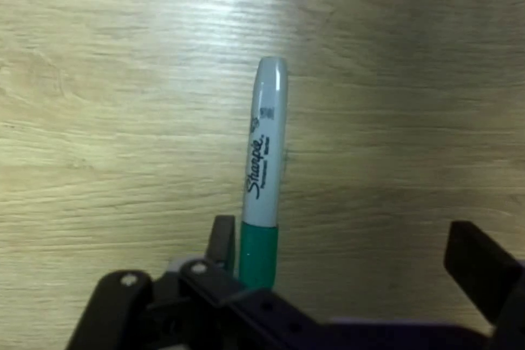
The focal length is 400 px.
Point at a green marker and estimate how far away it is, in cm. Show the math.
Position in the image: (268, 106)
Edges: (245, 171), (281, 173)
Span in pixels = sqrt((281 - 245)**2 + (173 - 171)**2) = 36 px
Physical span ~ 2.0 cm
Distance = focal length * physical span / span in pixels = 400 * 2.0 / 36 = 22.2 cm
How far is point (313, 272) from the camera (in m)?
0.24
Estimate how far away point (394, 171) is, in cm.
23.3
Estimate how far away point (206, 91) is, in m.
0.22
